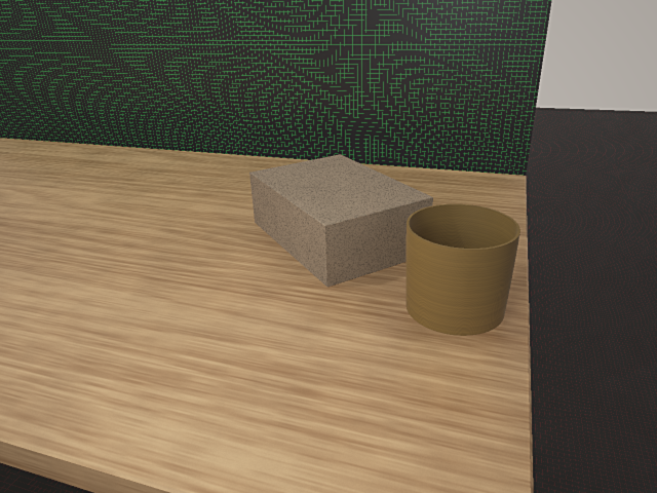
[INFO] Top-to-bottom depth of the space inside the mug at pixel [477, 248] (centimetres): 8.6
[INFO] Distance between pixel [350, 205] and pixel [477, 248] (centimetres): 14.0
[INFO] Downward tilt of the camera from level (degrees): 27
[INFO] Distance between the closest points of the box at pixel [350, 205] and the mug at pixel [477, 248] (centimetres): 1.5
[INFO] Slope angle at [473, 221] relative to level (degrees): 89
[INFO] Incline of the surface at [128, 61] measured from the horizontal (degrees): 90
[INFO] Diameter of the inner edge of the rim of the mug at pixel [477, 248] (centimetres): 9.6
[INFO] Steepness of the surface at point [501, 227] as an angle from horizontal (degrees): 89
